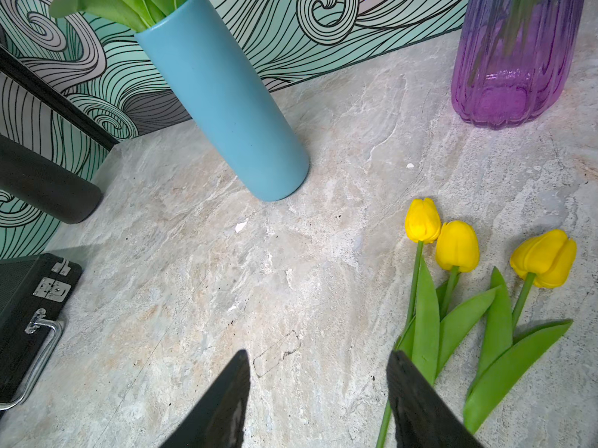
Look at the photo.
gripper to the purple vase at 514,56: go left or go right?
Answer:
Should be right.
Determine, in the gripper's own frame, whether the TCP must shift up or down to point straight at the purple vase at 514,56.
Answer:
It's up.
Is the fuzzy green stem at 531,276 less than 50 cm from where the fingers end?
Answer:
yes
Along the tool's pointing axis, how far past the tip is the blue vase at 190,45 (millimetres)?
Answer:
Around 198 mm forward.
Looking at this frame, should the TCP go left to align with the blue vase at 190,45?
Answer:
yes
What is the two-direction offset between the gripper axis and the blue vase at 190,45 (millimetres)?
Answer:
It's 112 mm to the left and 119 mm up.
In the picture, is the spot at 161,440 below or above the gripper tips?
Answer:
The spot at 161,440 appears below the gripper tips in the picture.
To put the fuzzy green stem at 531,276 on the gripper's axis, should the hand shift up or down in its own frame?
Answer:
You'd move down.
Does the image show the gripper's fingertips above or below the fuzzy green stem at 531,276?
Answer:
In the image, the gripper's fingertips are below the fuzzy green stem at 531,276.
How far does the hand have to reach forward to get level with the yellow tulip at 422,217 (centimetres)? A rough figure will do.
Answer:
Looks like 16 cm.
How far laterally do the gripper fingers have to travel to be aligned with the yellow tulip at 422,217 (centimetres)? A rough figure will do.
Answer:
10 cm to the right.
